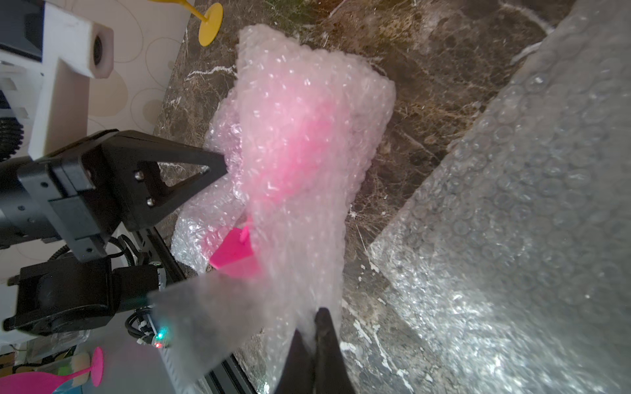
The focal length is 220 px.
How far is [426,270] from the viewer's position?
16.7 cm

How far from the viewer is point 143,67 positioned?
48.9 centimetres

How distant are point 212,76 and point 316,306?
0.415m

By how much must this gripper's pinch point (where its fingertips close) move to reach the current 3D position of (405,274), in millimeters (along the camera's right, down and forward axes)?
(71, 7, 80)

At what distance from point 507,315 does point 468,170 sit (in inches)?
3.50

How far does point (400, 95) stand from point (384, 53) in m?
0.047

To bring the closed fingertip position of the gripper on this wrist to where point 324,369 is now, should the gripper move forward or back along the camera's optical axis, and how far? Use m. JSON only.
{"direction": "back", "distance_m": 0.032}

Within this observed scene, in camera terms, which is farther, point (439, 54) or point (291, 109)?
point (439, 54)

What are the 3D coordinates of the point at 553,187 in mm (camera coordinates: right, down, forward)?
(142, -5, 130)

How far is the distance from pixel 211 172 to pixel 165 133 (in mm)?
379

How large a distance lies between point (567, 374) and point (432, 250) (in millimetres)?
85

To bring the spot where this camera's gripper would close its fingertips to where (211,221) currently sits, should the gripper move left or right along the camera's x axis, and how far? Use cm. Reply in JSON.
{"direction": "left", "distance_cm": 8.4}

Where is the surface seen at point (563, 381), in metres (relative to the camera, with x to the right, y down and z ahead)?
(0.136, 0.095, 0.121)

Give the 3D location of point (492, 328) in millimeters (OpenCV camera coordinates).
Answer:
(114, 79, 141)

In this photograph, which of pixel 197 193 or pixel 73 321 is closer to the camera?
pixel 197 193

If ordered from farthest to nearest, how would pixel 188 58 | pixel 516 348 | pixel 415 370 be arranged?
pixel 188 58 > pixel 415 370 > pixel 516 348

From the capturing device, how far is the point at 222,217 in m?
0.179

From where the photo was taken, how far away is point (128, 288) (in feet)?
1.095

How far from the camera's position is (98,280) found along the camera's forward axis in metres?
0.297

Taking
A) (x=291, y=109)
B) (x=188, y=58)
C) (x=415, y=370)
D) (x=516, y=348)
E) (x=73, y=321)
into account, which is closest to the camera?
(x=291, y=109)

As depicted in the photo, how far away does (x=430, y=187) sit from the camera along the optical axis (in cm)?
17.0

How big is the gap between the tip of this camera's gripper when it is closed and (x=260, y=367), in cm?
21.5

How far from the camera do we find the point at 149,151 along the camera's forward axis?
0.522 ft

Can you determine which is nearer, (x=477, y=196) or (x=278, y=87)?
(x=278, y=87)

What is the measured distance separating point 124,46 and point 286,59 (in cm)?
56.2

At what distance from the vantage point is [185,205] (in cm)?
18.9

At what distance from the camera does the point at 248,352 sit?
0.864ft
